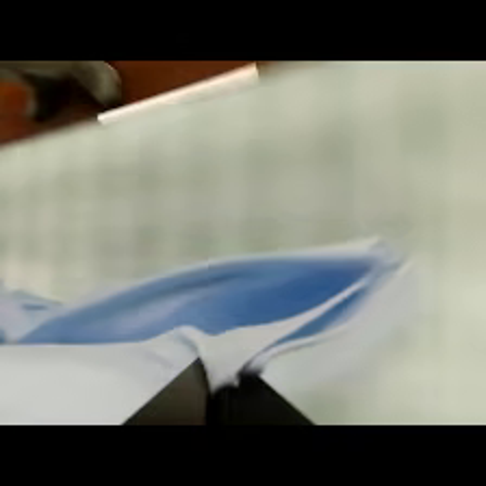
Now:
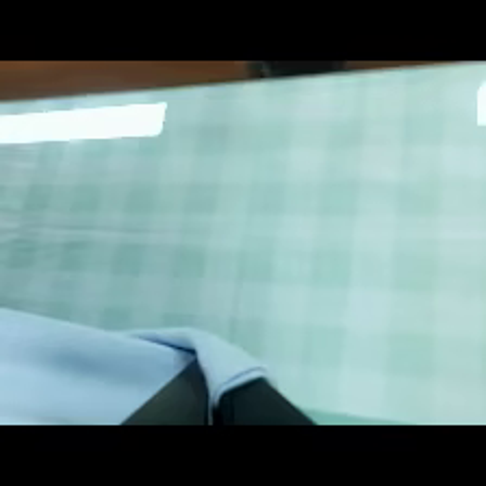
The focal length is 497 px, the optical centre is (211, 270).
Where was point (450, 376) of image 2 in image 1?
out of view
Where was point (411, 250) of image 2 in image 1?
out of view
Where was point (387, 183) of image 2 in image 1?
out of view
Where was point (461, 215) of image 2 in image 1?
out of view
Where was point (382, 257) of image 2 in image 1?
out of view
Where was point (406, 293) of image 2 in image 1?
out of view
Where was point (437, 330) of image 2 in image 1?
out of view
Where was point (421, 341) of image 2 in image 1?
out of view
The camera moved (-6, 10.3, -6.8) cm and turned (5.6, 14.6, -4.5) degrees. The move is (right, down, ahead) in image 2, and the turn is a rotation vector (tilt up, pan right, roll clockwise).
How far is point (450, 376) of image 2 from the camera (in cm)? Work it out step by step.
Same point in image 1: out of view, so can't triangulate
Depth ≈ 42.8 cm
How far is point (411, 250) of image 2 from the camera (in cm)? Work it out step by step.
Same point in image 1: out of view, so can't triangulate
Depth ≈ 47.5 cm
